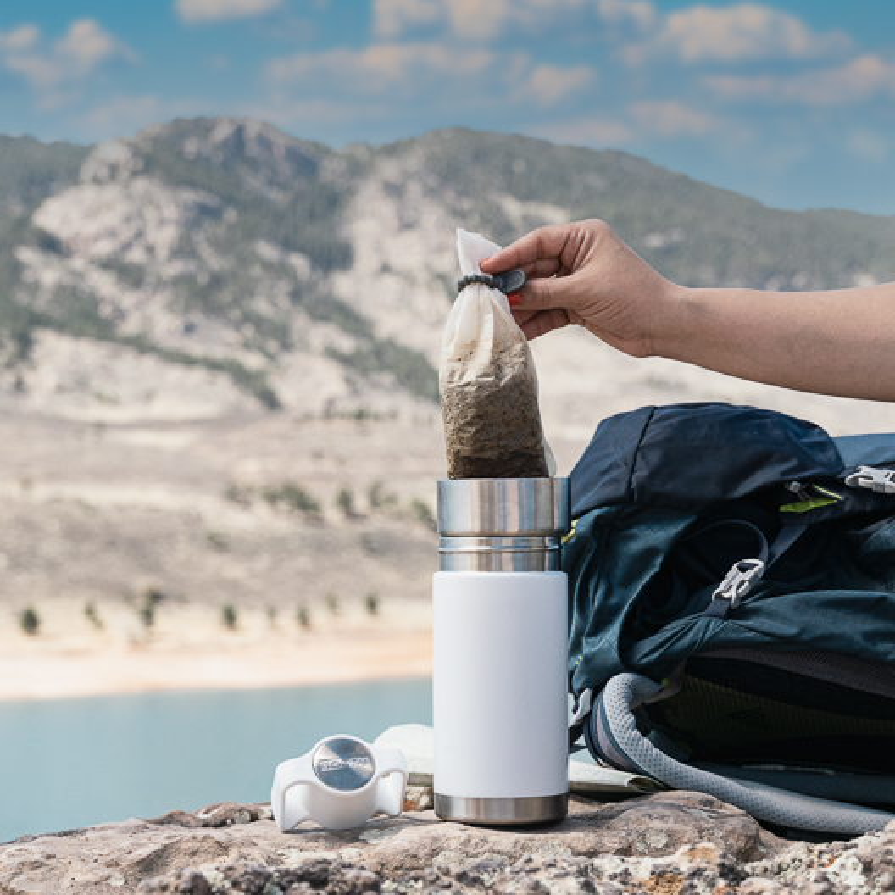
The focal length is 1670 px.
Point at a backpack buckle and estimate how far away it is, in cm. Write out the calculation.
Pixel: (739, 582)
Opposite edges: (721, 599), (760, 560)
Size in the image = √((760 - 721)² + (599 - 560)²) = 55 px
Real size ≈ 3.5 cm
Depth = focal length × real size / size in the image = 1670 × 3.5 / 55 = 106.3 cm
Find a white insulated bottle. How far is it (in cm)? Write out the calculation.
Pixel: (500, 651)
Opposite edges: (500, 478), (500, 821)
Size in the image = 821 - 478 = 343 px
Real size ≈ 19.7 cm
Depth = focal length × real size / size in the image = 1670 × 19.7 / 343 = 95.9 cm
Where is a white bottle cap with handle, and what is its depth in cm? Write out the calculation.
Pixel: (339, 783)
Opposite edges: (272, 797), (405, 770)
Size in the image = √((405 - 272)² + (797 - 770)²) = 136 px
Real size ≈ 8.1 cm
Depth = focal length × real size / size in the image = 1670 × 8.1 / 136 = 99.5 cm
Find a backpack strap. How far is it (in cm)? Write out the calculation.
Pixel: (680, 775)
Opposite edges: (592, 714), (877, 829)
Size in the image = √((877 - 592)² + (829 - 714)²) = 307 px
Real size ≈ 19.3 cm
Depth = focal length × real size / size in the image = 1670 × 19.3 / 307 = 105.0 cm
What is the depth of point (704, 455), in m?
1.09
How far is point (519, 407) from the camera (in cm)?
101.6
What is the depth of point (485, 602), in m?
0.95
